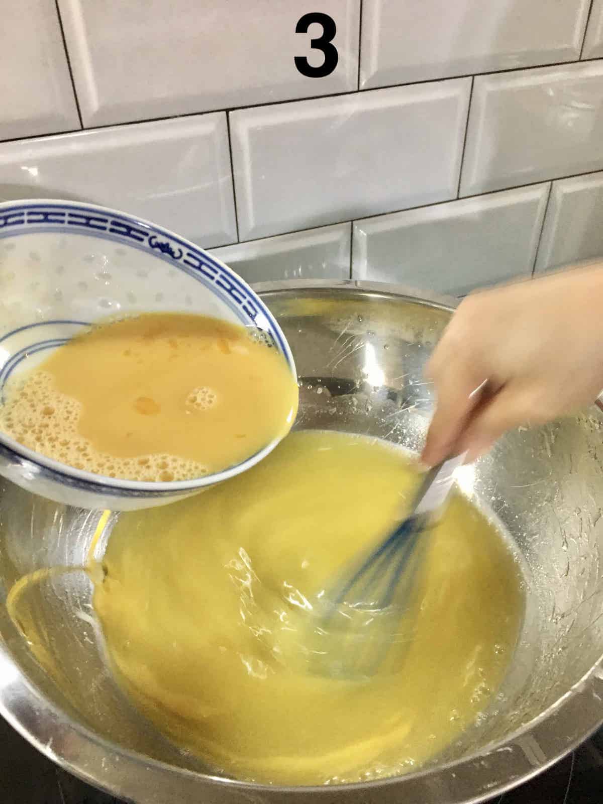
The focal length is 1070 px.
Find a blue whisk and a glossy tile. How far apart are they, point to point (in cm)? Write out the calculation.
Blue whisk: pixel (380, 590), depth ≈ 79.2 cm
Glossy tile: pixel (347, 156), depth ≈ 82.5 cm
Offset in the image plane ≈ 33.0 cm
Depth offset = 82.5 - 79.2 = 3.3 cm
Distance = sqrt(offset in the image plane^2 + depth offset^2) = sqrt(33.0^2 + 3.3^2) = 33.2 cm
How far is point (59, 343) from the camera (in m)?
0.735
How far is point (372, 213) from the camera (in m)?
0.866
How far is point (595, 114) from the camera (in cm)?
90.5
